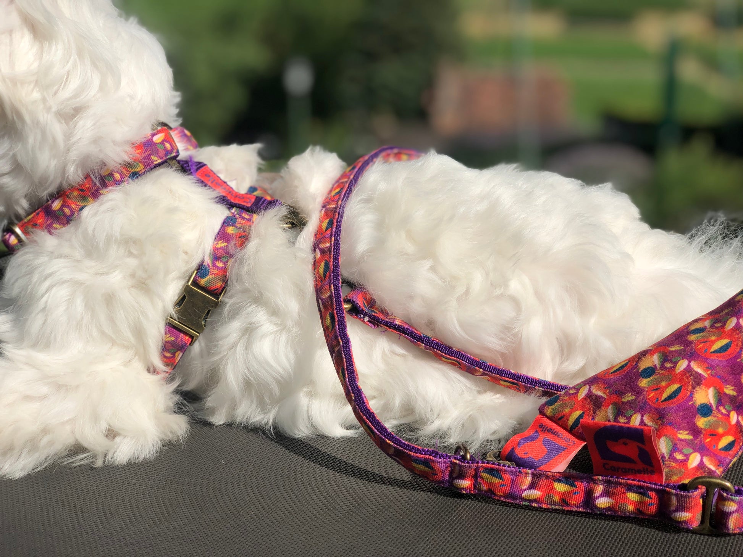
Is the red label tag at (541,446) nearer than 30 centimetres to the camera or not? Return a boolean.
False
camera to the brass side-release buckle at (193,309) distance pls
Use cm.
45.6 centimetres
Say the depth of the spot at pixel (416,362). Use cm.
44.7 centimetres
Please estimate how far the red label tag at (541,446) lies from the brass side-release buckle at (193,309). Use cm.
18.7 centimetres
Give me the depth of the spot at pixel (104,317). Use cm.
45.4 centimetres
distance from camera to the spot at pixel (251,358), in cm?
45.2 centimetres
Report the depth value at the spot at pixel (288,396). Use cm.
46.1 centimetres
